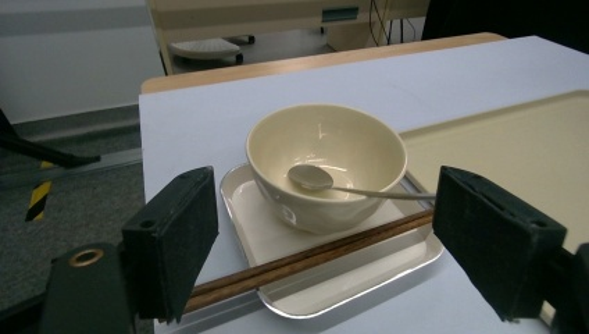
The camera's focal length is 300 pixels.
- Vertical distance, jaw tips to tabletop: 5 inches
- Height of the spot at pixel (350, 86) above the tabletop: 0 inches
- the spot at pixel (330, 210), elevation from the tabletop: 2 inches
